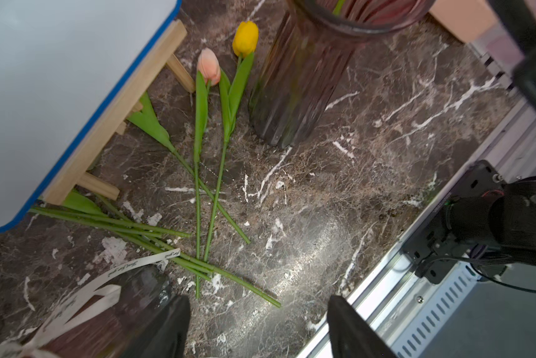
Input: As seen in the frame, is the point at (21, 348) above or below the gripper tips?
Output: Below.
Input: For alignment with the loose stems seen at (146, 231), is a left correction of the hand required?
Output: Yes.
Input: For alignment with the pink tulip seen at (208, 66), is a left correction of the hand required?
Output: Yes.
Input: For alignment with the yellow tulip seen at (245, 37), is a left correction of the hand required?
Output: Yes.
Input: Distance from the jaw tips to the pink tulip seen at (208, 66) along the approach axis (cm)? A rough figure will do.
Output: 27 cm.
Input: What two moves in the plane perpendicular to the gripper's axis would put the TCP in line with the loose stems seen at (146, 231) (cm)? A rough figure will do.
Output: 16 cm left and 10 cm down.
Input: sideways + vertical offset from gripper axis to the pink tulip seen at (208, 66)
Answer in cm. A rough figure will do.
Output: 7 cm left and 10 cm up.
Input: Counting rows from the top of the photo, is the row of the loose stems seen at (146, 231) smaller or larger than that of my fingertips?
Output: Smaller.
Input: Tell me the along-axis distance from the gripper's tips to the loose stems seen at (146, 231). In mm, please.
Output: 172 mm.
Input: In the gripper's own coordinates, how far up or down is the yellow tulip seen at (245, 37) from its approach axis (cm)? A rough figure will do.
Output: 13 cm up.
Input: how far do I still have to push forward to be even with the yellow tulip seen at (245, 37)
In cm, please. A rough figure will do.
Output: 30 cm.
